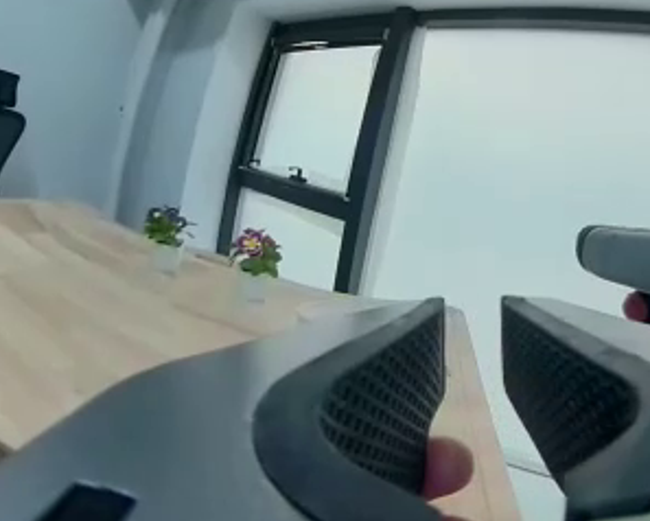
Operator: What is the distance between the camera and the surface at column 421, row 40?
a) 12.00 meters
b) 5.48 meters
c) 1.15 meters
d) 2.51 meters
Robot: c
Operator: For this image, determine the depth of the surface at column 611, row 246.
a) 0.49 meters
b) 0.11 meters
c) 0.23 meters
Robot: b
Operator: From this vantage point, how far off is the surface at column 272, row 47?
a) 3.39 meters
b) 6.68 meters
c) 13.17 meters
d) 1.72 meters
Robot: d
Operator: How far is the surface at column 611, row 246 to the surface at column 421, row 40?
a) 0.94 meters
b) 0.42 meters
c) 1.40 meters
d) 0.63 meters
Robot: c
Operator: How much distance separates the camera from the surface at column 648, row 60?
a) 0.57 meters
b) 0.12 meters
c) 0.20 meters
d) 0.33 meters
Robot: a
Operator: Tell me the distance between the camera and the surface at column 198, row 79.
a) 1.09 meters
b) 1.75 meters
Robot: b
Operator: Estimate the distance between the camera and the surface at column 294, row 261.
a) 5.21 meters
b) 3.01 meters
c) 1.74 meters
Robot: c
